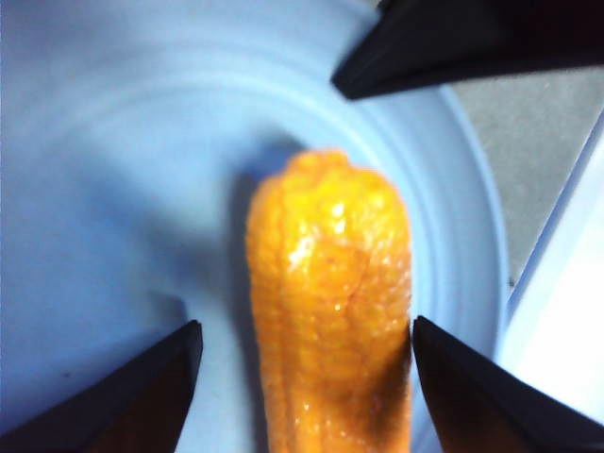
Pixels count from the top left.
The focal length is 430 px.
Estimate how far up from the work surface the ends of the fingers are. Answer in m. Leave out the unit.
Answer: 0.134
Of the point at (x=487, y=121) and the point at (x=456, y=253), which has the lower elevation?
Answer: point at (x=487, y=121)
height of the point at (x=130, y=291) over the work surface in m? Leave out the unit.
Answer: 0.090
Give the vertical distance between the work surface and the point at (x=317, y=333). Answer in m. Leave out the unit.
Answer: 0.142
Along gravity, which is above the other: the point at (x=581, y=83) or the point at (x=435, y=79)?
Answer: point at (x=435, y=79)
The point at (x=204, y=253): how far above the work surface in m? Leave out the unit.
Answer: 0.089
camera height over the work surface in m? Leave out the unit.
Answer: 0.256
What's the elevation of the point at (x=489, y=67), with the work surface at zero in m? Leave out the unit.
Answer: 0.150
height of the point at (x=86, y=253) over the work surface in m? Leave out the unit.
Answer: 0.091
